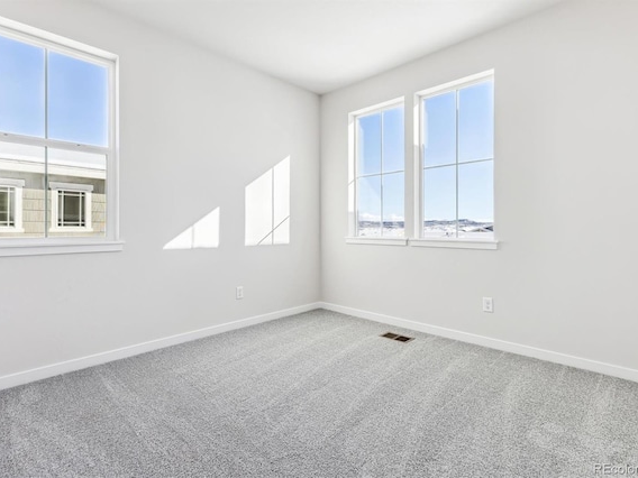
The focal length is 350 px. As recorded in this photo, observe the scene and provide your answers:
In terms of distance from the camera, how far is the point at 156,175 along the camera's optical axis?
2.97 meters

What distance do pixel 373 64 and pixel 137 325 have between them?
3331 millimetres

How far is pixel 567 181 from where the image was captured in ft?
8.93

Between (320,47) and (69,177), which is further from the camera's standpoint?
(320,47)

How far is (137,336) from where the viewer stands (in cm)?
289

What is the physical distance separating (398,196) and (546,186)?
4.55 ft

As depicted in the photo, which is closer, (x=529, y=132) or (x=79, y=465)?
(x=79, y=465)

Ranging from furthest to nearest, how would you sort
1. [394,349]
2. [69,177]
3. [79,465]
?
[394,349]
[69,177]
[79,465]

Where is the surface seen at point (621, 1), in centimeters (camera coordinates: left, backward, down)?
(-205, -248, -161)

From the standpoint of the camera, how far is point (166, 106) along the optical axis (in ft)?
9.93

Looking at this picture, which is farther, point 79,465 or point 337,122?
point 337,122

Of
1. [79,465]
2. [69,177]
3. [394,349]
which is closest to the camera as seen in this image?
[79,465]

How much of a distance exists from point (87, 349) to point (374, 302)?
2.74 meters

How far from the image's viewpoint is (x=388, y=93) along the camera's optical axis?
3808 mm

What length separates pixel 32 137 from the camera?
7.90 ft

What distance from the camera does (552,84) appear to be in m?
2.78

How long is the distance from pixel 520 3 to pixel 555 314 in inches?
93.1

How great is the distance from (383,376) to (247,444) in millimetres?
1132

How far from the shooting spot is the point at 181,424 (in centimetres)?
187

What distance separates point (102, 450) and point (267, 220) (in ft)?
8.66

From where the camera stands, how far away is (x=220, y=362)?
2720 millimetres

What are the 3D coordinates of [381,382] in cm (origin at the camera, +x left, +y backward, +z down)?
(-42, -242, 97)

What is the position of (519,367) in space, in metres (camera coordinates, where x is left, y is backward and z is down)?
(-1.49, -2.69, 0.96)
